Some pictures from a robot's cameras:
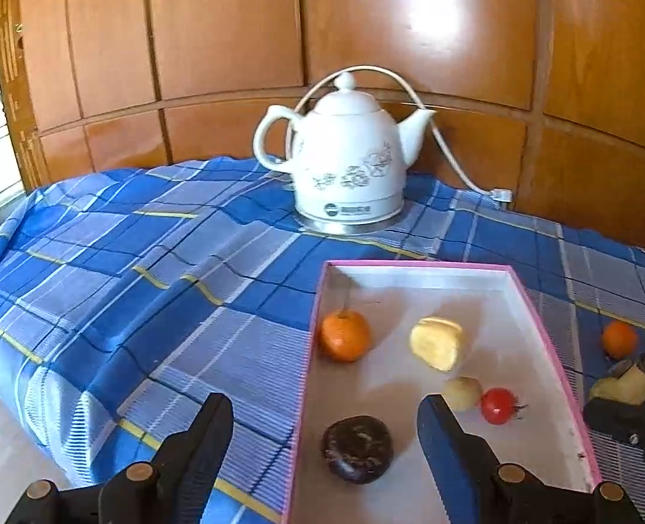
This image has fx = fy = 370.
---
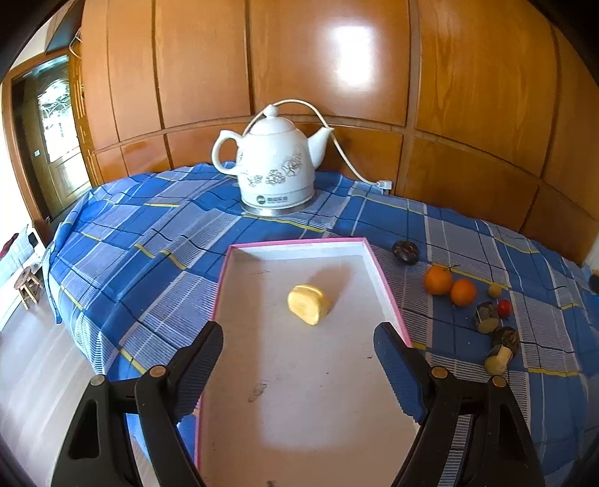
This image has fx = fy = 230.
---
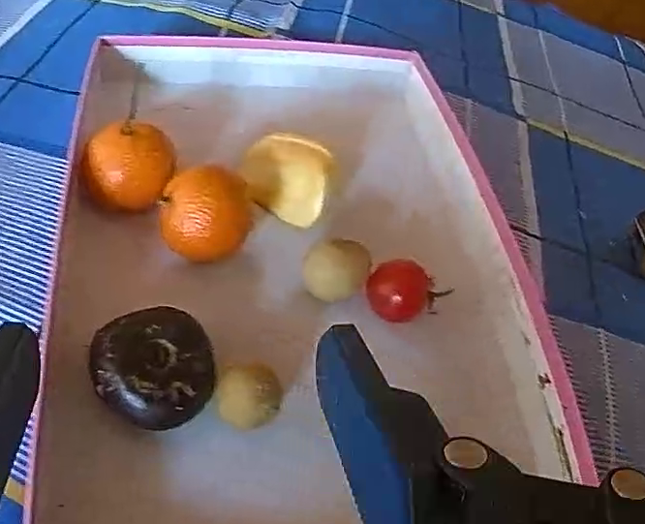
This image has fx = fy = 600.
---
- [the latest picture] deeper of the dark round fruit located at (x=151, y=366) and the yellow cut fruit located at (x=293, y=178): the yellow cut fruit
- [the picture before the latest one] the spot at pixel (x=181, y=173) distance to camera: 25.7 inches
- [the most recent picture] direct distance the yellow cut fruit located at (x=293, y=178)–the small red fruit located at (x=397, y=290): 2.7 inches
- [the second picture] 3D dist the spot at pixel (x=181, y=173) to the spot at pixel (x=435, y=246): 29.2 inches
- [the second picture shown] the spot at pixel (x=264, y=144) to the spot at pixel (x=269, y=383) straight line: 13.9 inches
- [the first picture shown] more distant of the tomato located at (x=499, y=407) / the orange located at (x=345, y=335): the orange
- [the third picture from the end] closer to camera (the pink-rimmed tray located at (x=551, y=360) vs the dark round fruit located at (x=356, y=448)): the dark round fruit
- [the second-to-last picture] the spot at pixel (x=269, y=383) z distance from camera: 7.7 inches
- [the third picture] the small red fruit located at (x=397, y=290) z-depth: 9.3 inches
